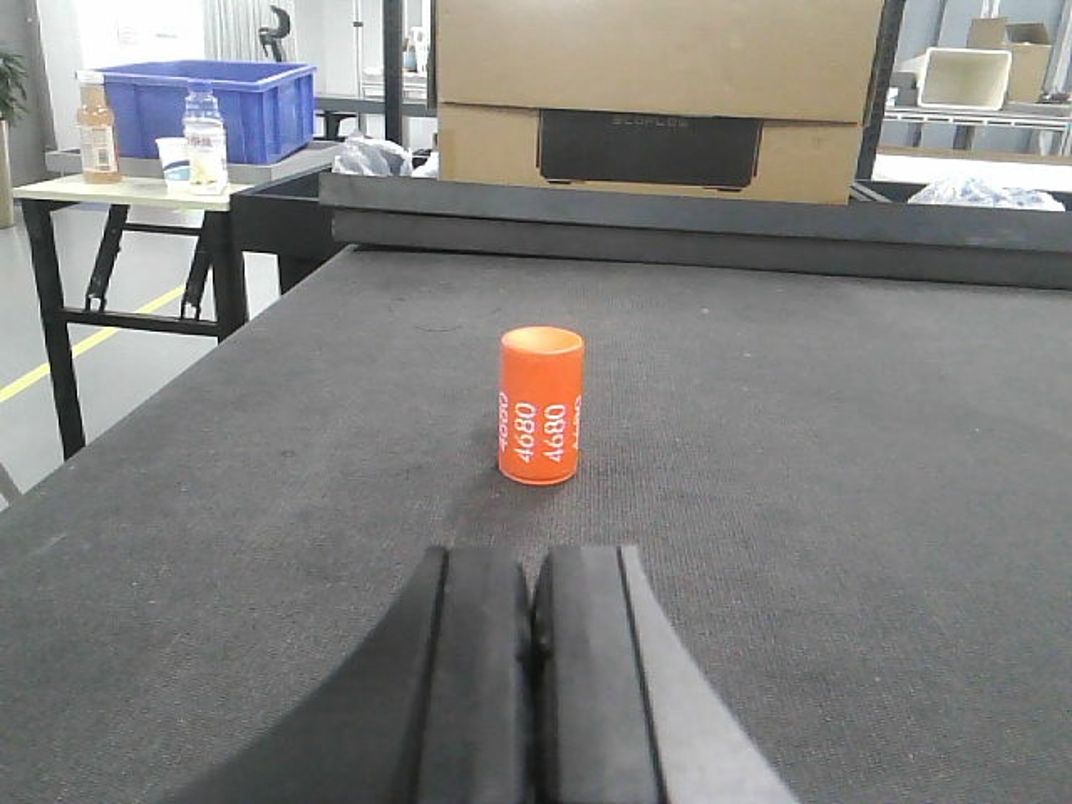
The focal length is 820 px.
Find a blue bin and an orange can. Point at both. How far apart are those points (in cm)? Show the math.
Blue bin: pixel (260, 114), depth ≈ 152.6 cm
Orange can: pixel (541, 407), depth ≈ 43.6 cm
Difference across the image ≈ 68.8 cm
Depth difference = 152.6 − 43.6 = 109.0 cm
Total distance = √(difference across the image² + depth difference²) = √(68.8² + 109.0²) = 128.9 cm
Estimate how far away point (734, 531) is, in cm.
42.2
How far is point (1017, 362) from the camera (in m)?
0.692
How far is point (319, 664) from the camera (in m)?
0.327
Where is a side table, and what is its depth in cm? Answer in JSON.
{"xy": [118, 181], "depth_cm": 152.5}
